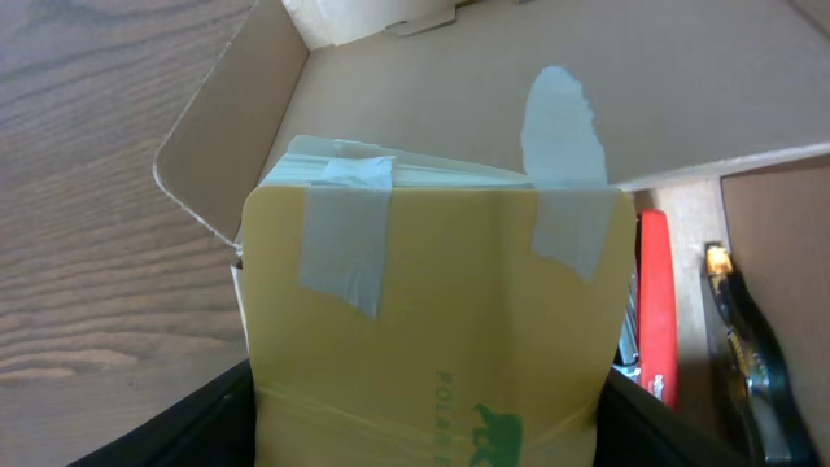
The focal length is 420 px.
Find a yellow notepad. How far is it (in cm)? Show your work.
Pixel: (457, 382)
Opposite edges: (248, 326), (620, 326)
Apparent size = 620 - 248 = 372 px
Physical size ≈ 6.9 cm
Depth = focal length * physical size / apparent size = 420 * 6.9 / 372 = 7.8 cm
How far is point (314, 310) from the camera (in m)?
0.076
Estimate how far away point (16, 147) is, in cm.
30.2
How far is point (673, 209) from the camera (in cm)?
19.4
